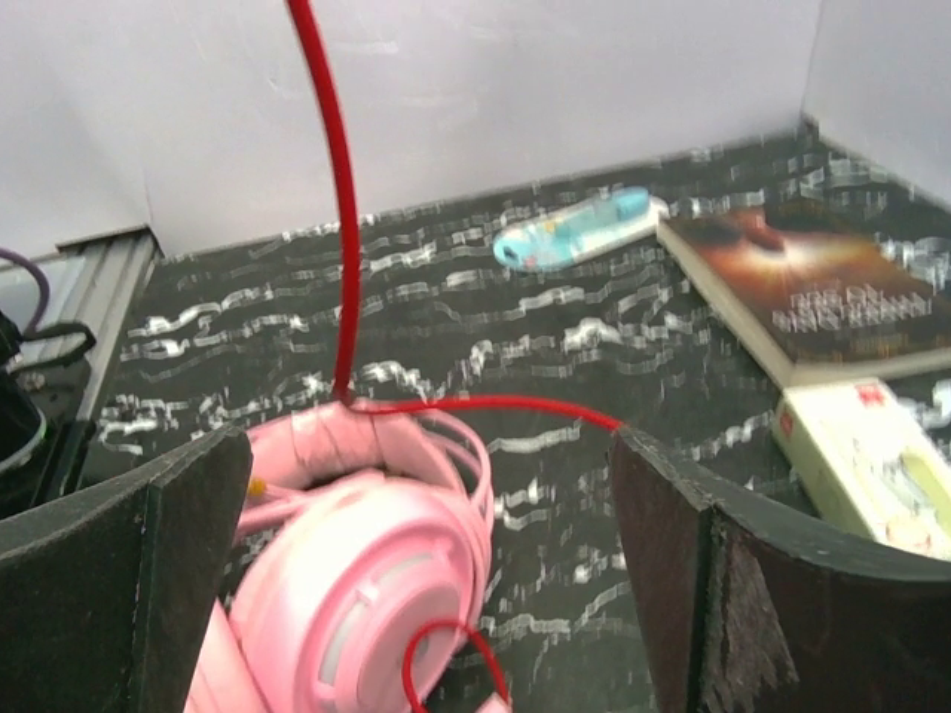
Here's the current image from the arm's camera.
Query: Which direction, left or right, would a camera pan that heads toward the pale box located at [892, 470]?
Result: Right.
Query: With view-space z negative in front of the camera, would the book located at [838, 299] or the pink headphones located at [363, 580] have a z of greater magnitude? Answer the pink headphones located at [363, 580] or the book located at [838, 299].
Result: The book.
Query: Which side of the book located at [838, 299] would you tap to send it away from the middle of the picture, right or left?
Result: Left.
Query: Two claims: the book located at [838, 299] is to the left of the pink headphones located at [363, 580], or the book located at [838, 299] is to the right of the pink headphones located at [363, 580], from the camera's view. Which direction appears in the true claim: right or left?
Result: Right.
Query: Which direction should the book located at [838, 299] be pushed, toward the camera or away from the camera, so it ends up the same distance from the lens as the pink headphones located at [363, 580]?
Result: Toward the camera.
